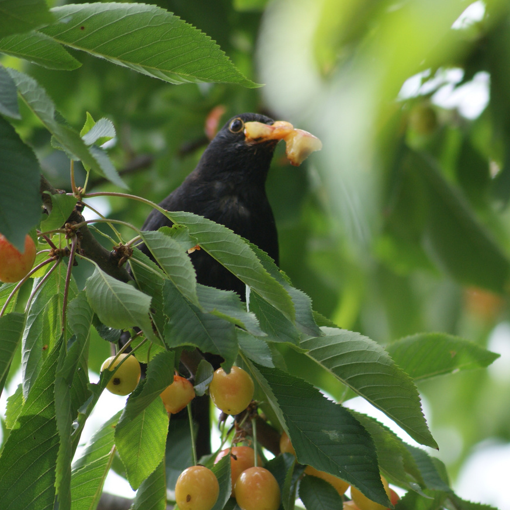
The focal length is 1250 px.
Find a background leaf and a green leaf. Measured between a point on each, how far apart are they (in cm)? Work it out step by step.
Background leaf: at (143, 41), depth ≈ 58.8 cm
Green leaf: at (34, 482), depth ≈ 57.4 cm
Difference in the image plane ≈ 21.1 cm
Depth difference = 58.8 - 57.4 = 1.4 cm
Total distance = √(difference in the image plane² + depth difference²) = √(21.1² + 1.4²) = 21.1 cm
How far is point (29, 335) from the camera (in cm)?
59.3
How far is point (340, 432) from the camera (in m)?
0.586
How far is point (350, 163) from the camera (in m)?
0.357
